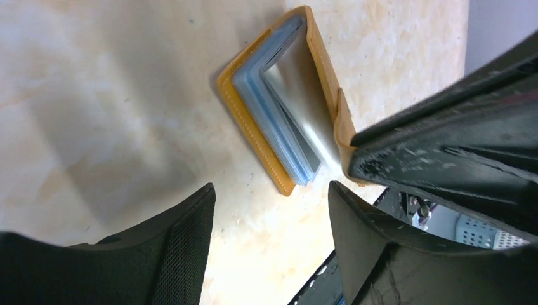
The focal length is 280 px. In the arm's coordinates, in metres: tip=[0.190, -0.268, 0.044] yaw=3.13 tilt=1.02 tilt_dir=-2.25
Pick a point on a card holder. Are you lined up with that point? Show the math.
Card holder: pixel (248, 122)
Going straight down, the gripper lands at: (234, 177)
Error right in the picture ≈ 0.005 m
Error up in the picture ≈ 0.035 m
Picture right, in the arm's axes = (cos(yaw), sin(yaw)) = (cos(3.13), sin(3.13)) = (-1.000, 0.012)
Picture up, in the arm's axes = (-sin(yaw), cos(yaw)) = (-0.012, -1.000)
Move = error right * picture right + error up * picture up = 0.005 * (-1.000, 0.012) + 0.035 * (-0.012, -1.000) = (-0.005, -0.035) m
Goal = tip + move = (0.190, -0.268) + (-0.005, -0.035) = (0.185, -0.303) m
Length of the move = sqrt((-0.005)^2 + (-0.035)^2) = 0.035 m
Lined up (within 0.02 m)? 0.035 >= 0.02, so no
